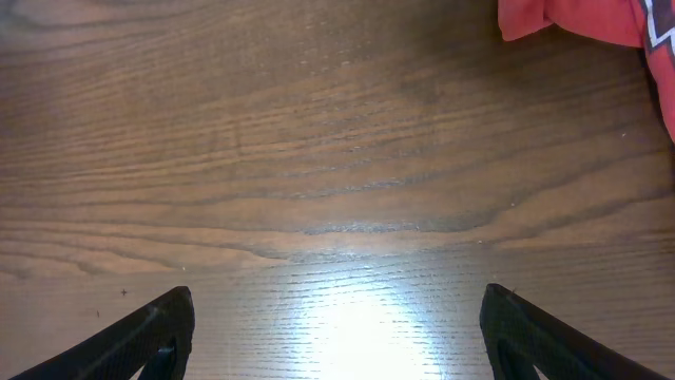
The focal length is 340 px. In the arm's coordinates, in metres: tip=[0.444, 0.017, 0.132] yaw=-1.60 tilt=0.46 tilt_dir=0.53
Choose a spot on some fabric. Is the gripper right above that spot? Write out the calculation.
Fabric: pixel (631, 22)
Where the gripper would land: (389, 232)
Gap right in the image ≈ 0.127 m
Gap up in the image ≈ 0.119 m
Image right, in the arm's axes = (cos(yaw), sin(yaw)) = (cos(-1.60), sin(-1.60)) = (-0.029, -1.000)
Image up, in the arm's axes = (-sin(yaw), cos(yaw)) = (1.000, -0.029)
Move = gap right · image right + gap up · image up = 0.127 · (-0.029, -1.000) + 0.119 · (1.000, -0.029) = (0.115, -0.130) m
Goal = tip + move = (0.444, 0.017) + (0.115, -0.130) = (0.559, -0.113) m
Distance to move = √(0.115² + (-0.130)²) = 0.174 m
Lined up (within 0.02 m)? 0.174 ≥ 0.02, so no
